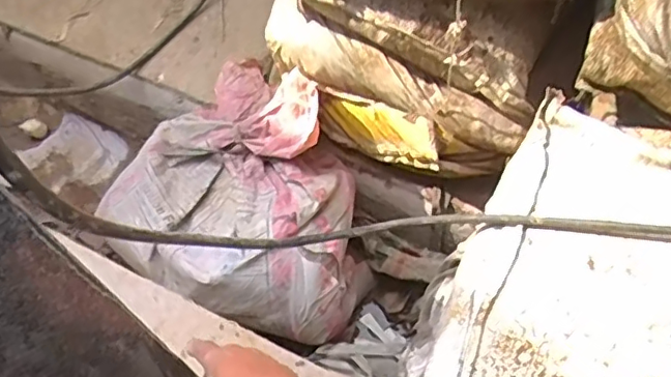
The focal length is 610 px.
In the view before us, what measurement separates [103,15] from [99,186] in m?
0.303

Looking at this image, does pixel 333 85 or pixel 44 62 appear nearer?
pixel 333 85

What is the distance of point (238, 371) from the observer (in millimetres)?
457

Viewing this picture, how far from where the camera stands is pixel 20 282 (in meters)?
0.312

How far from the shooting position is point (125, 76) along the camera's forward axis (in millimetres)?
1007

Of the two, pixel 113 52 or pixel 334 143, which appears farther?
pixel 113 52

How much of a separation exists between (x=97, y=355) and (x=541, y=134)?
1.592 ft

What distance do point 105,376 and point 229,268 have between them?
0.370 meters

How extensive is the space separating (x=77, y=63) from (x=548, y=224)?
2.748 feet

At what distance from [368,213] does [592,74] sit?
0.427 meters

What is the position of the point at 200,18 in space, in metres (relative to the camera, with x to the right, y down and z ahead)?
(-0.233, -0.294, 1.060)

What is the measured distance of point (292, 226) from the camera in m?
0.791

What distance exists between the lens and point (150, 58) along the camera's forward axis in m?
1.027

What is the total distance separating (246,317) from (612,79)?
0.536m

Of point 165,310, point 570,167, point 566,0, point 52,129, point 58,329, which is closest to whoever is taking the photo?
point 58,329

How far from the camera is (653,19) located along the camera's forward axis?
1.576ft

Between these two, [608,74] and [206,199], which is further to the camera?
[206,199]

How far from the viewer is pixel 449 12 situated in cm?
66.5

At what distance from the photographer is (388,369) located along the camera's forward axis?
28.62 inches

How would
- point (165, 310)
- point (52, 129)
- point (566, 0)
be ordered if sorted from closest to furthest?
1. point (566, 0)
2. point (165, 310)
3. point (52, 129)

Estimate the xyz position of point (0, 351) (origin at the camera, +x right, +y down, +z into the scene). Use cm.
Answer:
(-17.2, 8.4, 31.5)

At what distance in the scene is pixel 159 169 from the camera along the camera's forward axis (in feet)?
2.967

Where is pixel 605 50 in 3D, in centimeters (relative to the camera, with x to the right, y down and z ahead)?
(24.9, -12.7, 56.7)
